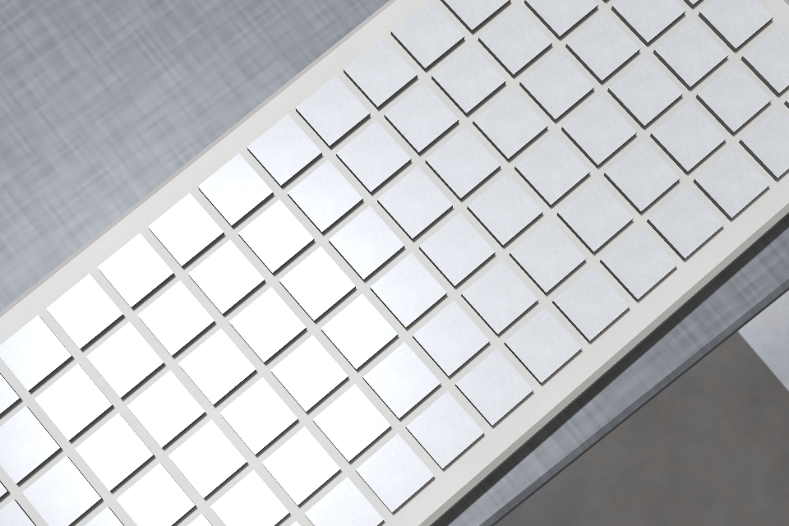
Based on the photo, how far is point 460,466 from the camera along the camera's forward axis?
461 mm

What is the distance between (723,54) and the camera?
489mm

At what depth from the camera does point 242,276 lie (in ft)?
1.548

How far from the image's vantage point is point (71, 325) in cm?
46.8

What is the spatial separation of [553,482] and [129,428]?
663 mm

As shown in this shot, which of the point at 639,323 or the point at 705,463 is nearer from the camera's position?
the point at 639,323

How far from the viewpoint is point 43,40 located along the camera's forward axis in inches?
20.00

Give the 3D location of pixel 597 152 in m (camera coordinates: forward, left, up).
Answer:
(0.481, -0.061, 0.033)

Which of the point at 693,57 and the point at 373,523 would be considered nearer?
the point at 373,523

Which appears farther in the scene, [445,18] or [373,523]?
[445,18]

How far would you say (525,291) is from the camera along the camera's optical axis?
47.1 cm

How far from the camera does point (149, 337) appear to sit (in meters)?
0.470

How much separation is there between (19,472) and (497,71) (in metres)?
0.184

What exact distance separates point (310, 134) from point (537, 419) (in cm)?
11.0

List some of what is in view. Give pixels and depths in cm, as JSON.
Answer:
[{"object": "keyboard", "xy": [397, 265], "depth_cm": 47.3}]

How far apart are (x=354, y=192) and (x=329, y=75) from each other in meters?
0.039

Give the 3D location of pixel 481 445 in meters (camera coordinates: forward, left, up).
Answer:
(0.463, -0.025, -0.053)

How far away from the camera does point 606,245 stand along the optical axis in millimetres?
477
